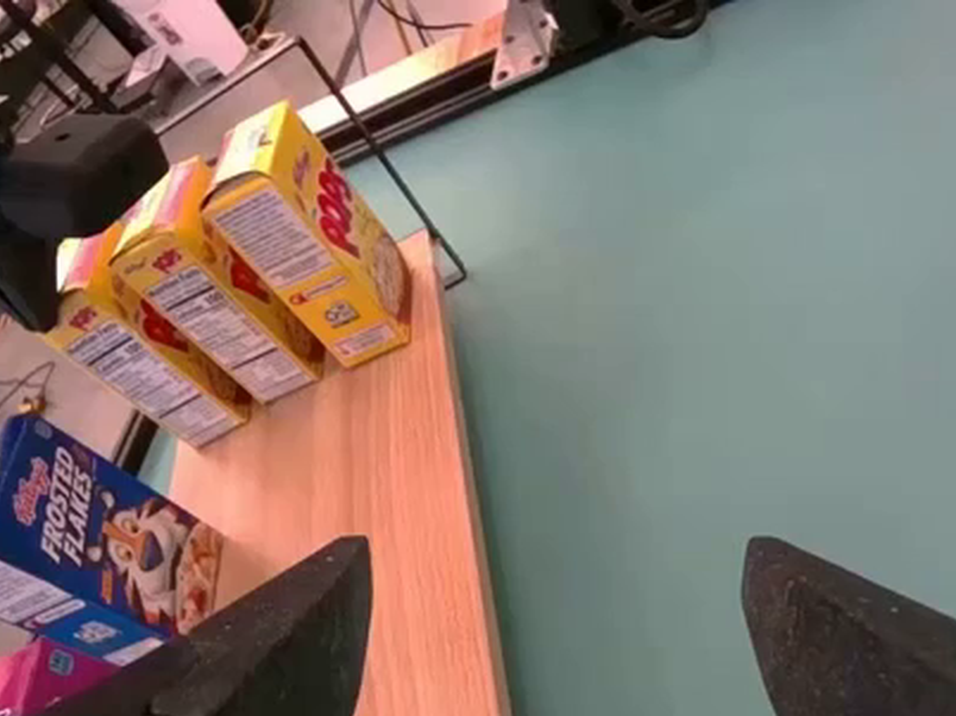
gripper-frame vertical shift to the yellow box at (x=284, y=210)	3.2 centimetres up.
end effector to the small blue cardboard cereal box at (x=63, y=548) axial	18.6 centimetres.
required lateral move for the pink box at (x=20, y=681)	Left.
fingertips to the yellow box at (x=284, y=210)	29.7 centimetres.
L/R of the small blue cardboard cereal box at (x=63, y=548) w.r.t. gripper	Left.
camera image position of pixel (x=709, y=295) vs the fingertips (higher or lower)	Higher.
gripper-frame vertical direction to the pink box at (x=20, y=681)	Down.
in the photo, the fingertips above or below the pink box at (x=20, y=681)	Above.
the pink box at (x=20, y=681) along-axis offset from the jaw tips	9.0 centimetres.
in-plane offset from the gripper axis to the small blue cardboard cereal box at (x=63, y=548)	18.8 centimetres left / 9.7 centimetres down.
